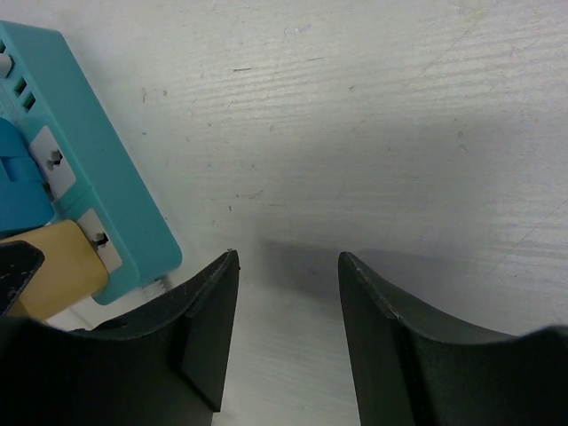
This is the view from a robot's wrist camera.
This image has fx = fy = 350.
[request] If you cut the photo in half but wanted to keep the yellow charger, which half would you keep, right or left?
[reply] left
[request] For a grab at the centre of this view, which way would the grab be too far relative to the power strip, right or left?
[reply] right
